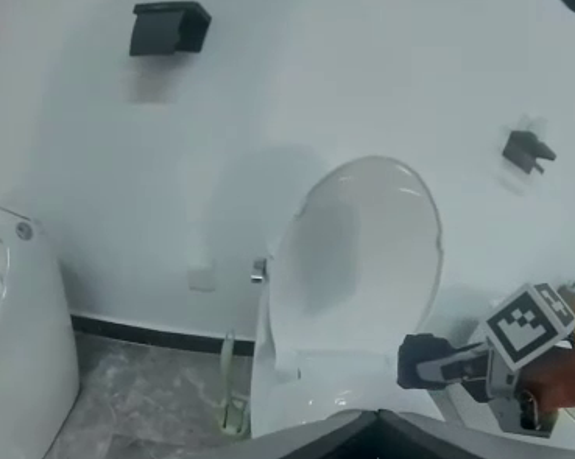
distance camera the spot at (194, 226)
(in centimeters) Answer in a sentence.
The camera sees the spot at (194, 226) at a depth of 77.1cm.

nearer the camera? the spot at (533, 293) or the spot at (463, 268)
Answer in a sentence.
Out of the spot at (533, 293) and the spot at (463, 268), closest to the camera is the spot at (533, 293).

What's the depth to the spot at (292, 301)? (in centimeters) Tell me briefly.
From the lens, the spot at (292, 301) is about 43.2cm away.

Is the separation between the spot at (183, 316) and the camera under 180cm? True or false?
true

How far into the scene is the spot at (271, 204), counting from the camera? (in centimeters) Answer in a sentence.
In this image, the depth of the spot at (271, 204) is roughly 73.5cm.

